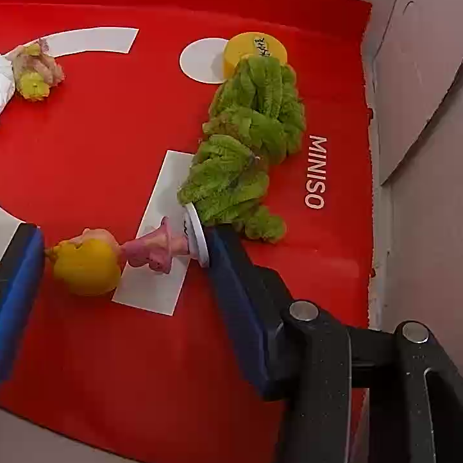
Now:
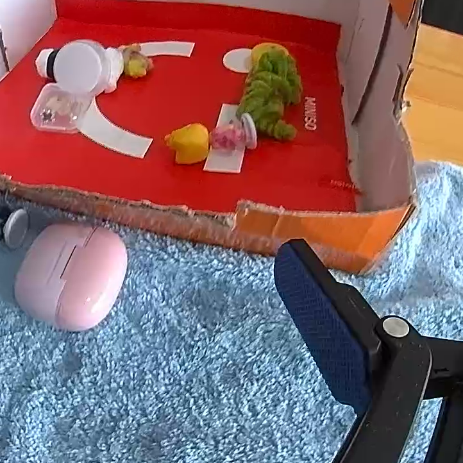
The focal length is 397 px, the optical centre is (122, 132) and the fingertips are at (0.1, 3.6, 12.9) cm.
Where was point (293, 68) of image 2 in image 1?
[292, 91]
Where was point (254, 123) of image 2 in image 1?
[207, 224]
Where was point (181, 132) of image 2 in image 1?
[70, 250]
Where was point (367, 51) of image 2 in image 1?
[421, 66]
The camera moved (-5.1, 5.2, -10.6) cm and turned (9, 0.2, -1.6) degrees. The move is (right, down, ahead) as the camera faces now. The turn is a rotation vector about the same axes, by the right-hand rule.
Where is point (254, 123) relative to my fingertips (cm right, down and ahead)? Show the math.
Match in image 1: (207, 224)
Lens distortion: small
Corrected for the turn = (207, 224) rotated by (-9, -0.2, 1.6) degrees = (206, 295)
Disparity in y = 295 - 123 = 172 px
Pixels from centre = 295 - 132 = 163 px
Depth = (focal length × move down - pixels from centre × move ahead) / disparity = (397 × 5.2 - 163 × (-10.6)) / 172 = (2064.4 - (-1727.8)) / 172 = 3792.2 / 172 = 22.0 cm
Right of the camera ≈ 7.6 cm
Down from the camera ≈ -0.5 cm
Offset = (right, down, depth) - fingertips = (7.6, -0.5, 22.0) - (0.1, 3.6, 12.9) = (7.5, -4.1, 9.1) cm
If I closed now, would that point be between the fingertips? no
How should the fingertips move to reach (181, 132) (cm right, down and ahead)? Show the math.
Match in image 1: (70, 250)
Lens distortion: small
Corrected for the turn = (70, 250) rotated by (-9, -0.2, 1.6) degrees = (61, 320)
Disparity in y = 320 - 132 = 188 px
Pixels from centre = 320 - 132 = 188 px
Depth = (focal length × move down - pixels from centre × move ahead) / disparity = (397 × 5.2 - 188 × (-10.6)) / 188 = (2064.4 - (-1992.8)) / 188 = 4057.2 / 188 = 21.6 cm
Right of the camera = (x - centre x) × depth / focal length = (181 - 122) × 21.6 / 397 = 3.2 cm
Down from the camera = (y - centre y) × depth / focal length = (132 - 132) × 21.6 / 397 = 0.0 cm
Offset = (right, down, depth) - fingertips = (3.2, 0.0, 21.6) - (0.1, 3.6, 12.9) = (3.1, -3.6, 8.7) cm
If I closed now, would that point be between the fingertips? no
